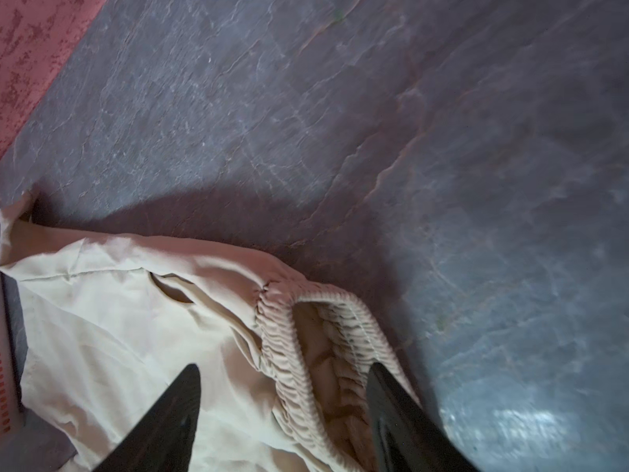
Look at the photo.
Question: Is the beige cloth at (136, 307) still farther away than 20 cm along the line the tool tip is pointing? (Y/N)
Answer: N.

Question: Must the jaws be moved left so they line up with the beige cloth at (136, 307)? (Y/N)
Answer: Y.

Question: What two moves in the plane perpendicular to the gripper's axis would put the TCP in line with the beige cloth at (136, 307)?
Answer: Left: 12.6 cm and down: 7.6 cm.

